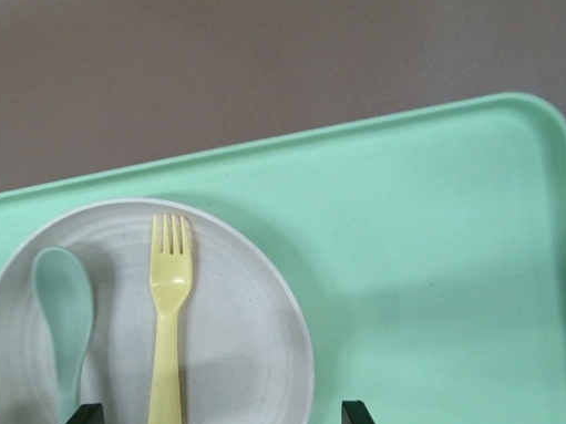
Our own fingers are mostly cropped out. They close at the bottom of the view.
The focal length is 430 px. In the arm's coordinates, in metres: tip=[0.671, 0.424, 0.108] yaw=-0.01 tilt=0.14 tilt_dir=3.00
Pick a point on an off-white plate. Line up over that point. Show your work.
Off-white plate: at (239, 363)
Going straight down, the gripper lands at: (255, 335)
Offset right in the image: about -0.011 m
Offset up in the image: about -0.018 m
Image right, in the arm's axes = (cos(yaw), sin(yaw)) = (cos(-0.01), sin(-0.01)) = (1.000, -0.010)
Image up, in the arm's axes = (-sin(yaw), cos(yaw)) = (0.010, 1.000)
Move = offset right * image right + offset up * image up = -0.011 * (1.000, -0.010) + (-0.018) * (0.010, 1.000) = (-0.011, -0.018) m
Target = tip + move = (0.671, 0.424) + (-0.011, -0.018) = (0.660, 0.406) m
Length of the move = sqrt((-0.011)^2 + (-0.018)^2) = 0.021 m
Lined up already (within 0.02 m)? 0.021 >= 0.02, so no
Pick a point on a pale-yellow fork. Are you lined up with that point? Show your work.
Pale-yellow fork: at (167, 342)
Going straight down, the gripper lands at: (255, 335)
Offset right in the image: about -0.054 m
Offset up in the image: about -0.004 m
Image right, in the arm's axes = (cos(yaw), sin(yaw)) = (cos(-0.01), sin(-0.01)) = (1.000, -0.010)
Image up, in the arm's axes = (-sin(yaw), cos(yaw)) = (0.010, 1.000)
Move = offset right * image right + offset up * image up = -0.054 * (1.000, -0.010) + (-0.004) * (0.010, 1.000) = (-0.054, -0.003) m
Target = tip + move = (0.671, 0.424) + (-0.054, -0.003) = (0.617, 0.421) m
Length of the move = sqrt((-0.054)^2 + (-0.003)^2) = 0.054 m
Lined up (within 0.02 m)? 0.054 >= 0.02, so no
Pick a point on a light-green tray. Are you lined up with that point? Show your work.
Light-green tray: at (426, 265)
Going straight down, the gripper lands at: (255, 335)
Offset right in the image: about 0.101 m
Offset up in the image: about 0.044 m
Image right, in the arm's axes = (cos(yaw), sin(yaw)) = (cos(-0.01), sin(-0.01)) = (1.000, -0.010)
Image up, in the arm's axes = (-sin(yaw), cos(yaw)) = (0.010, 1.000)
Move = offset right * image right + offset up * image up = 0.101 * (1.000, -0.010) + 0.044 * (0.010, 1.000) = (0.101, 0.043) m
Target = tip + move = (0.671, 0.424) + (0.101, 0.043) = (0.772, 0.467) m
Length of the move = sqrt(0.101^2 + 0.043^2) = 0.110 m
Lined up (within 0.02 m)? 0.110 >= 0.02, so no
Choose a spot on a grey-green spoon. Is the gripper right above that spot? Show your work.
Grey-green spoon: at (64, 319)
Going straight down, the gripper lands at: (255, 335)
Offset right in the image: about -0.120 m
Offset up in the image: about 0.010 m
Image right, in the arm's axes = (cos(yaw), sin(yaw)) = (cos(-0.01), sin(-0.01)) = (1.000, -0.010)
Image up, in the arm's axes = (-sin(yaw), cos(yaw)) = (0.010, 1.000)
Move = offset right * image right + offset up * image up = -0.120 * (1.000, -0.010) + 0.010 * (0.010, 1.000) = (-0.120, 0.011) m
Target = tip + move = (0.671, 0.424) + (-0.120, 0.011) = (0.551, 0.435) m
Length of the move = sqrt((-0.120)^2 + 0.011^2) = 0.121 m
Lined up (within 0.02 m)? 0.121 >= 0.02, so no
